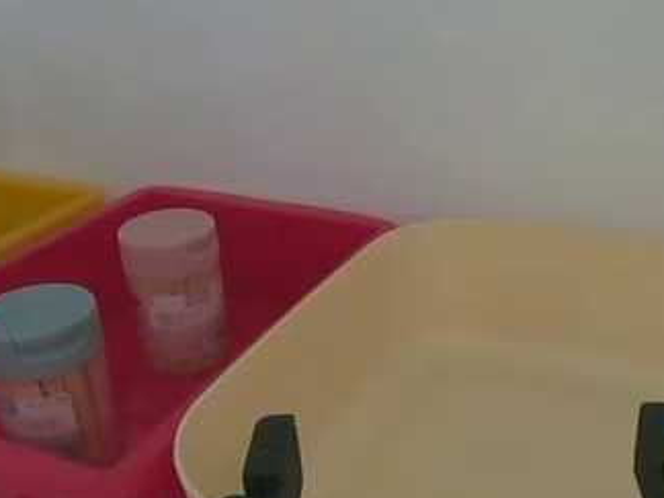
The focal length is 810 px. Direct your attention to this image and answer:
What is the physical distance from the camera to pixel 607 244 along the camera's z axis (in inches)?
16.05

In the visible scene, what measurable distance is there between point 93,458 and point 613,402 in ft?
0.826

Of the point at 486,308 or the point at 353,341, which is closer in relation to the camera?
the point at 353,341

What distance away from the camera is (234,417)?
1.031 feet

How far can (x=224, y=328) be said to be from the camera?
0.454m

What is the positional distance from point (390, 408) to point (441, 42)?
19.5cm

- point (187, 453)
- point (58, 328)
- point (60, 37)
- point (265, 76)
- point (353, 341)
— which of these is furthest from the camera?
point (60, 37)

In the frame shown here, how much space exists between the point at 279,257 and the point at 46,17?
20.7 cm

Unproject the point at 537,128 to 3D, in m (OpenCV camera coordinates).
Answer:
(0.110, -0.065, 0.424)

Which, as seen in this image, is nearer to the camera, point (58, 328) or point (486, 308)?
point (58, 328)

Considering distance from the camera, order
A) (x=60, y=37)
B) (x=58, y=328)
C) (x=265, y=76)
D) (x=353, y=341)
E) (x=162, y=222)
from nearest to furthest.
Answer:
(x=58, y=328) → (x=353, y=341) → (x=162, y=222) → (x=265, y=76) → (x=60, y=37)

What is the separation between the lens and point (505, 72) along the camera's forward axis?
419 mm

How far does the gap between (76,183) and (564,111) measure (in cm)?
31.3

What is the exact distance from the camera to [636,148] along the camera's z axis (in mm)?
406

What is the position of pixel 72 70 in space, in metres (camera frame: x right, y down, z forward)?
(-0.161, -0.112, 0.529)

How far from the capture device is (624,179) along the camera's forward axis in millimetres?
415

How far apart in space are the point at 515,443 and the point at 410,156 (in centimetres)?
17.2

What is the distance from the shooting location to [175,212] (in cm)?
45.0

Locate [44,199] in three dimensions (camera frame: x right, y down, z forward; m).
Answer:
(-0.182, -0.031, 0.540)

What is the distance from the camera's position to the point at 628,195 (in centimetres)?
41.7

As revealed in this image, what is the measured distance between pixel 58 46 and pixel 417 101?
0.768 feet

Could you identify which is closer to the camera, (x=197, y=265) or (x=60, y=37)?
(x=197, y=265)

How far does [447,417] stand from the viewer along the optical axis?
0.402 m
